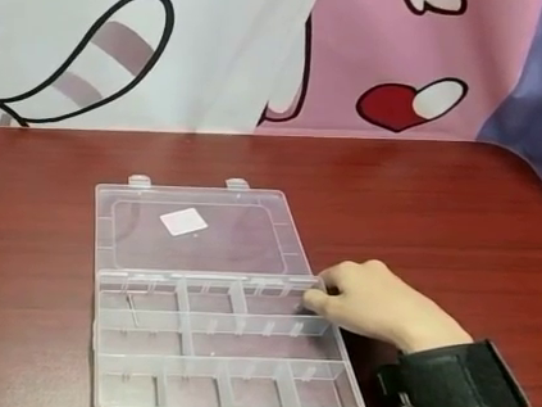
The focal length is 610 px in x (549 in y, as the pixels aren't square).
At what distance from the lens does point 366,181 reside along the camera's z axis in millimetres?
772

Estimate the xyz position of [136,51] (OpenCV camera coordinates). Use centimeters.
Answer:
(-13.3, -17.2, 61.1)

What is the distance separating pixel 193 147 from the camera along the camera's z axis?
0.730 meters

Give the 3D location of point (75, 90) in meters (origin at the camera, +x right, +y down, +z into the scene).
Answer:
(-0.207, -0.135, 0.632)

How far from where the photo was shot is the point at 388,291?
510mm

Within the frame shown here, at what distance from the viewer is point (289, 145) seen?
0.779 m

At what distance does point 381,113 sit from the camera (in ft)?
2.491

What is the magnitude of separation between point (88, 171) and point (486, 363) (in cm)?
41.0

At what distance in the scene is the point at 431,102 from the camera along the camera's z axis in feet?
2.494

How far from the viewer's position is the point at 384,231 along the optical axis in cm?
70.3

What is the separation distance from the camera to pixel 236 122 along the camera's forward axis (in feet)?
2.377

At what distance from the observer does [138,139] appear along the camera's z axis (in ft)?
2.328

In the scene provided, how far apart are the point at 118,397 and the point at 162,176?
29.7 centimetres

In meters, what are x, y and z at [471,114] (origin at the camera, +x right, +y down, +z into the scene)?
(0.217, -0.114, 0.787)
